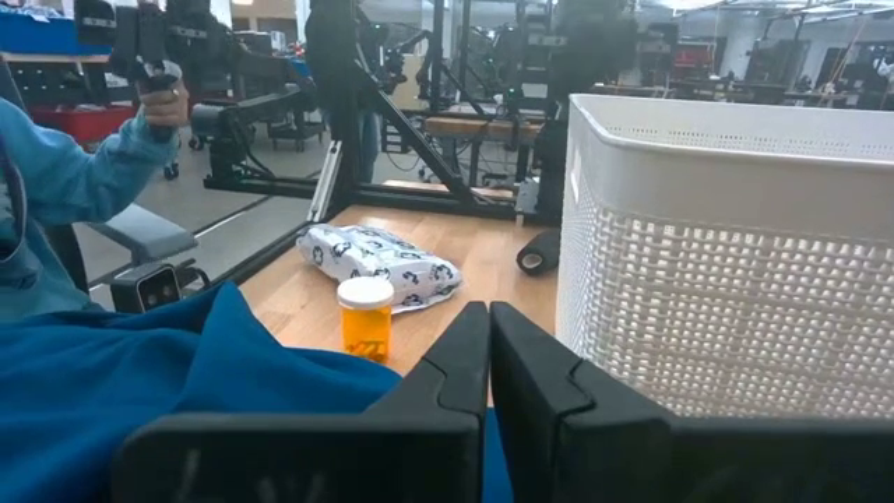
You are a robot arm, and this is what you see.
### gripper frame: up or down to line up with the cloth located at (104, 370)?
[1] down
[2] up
[1] down

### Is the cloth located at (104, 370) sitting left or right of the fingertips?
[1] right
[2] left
[2] left

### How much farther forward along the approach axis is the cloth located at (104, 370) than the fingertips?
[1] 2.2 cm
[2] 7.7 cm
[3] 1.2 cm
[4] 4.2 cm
[2] 7.7 cm

